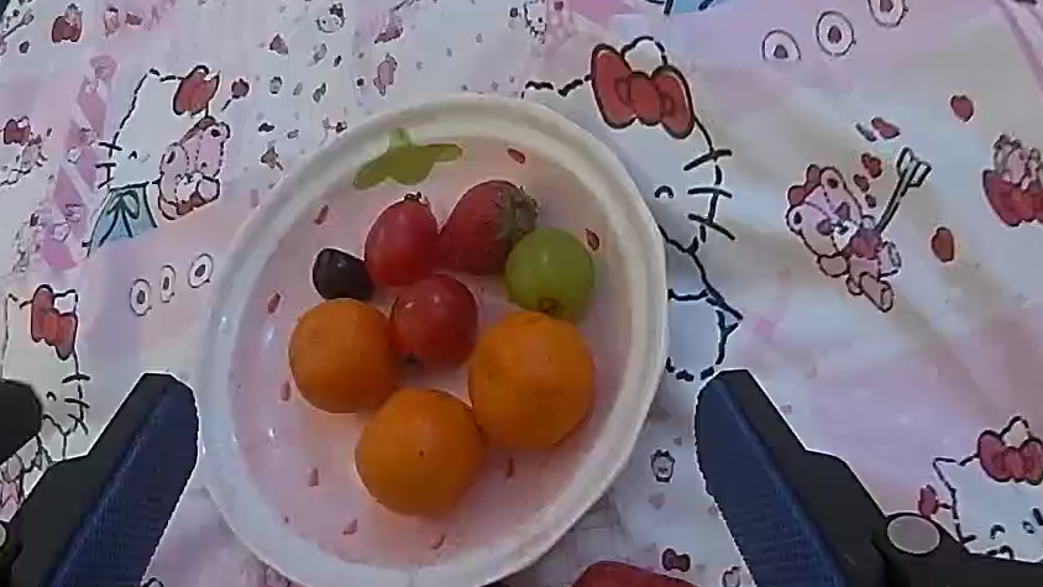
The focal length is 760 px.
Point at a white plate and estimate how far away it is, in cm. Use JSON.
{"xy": [635, 249], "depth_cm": 24.6}
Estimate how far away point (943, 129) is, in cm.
20.4
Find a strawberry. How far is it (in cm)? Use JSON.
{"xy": [488, 224], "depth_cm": 27.2}
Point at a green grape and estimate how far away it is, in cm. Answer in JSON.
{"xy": [549, 274], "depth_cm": 25.1}
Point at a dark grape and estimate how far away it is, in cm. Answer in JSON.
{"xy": [341, 274], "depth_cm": 30.2}
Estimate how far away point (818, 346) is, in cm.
20.8
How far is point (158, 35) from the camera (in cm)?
47.5
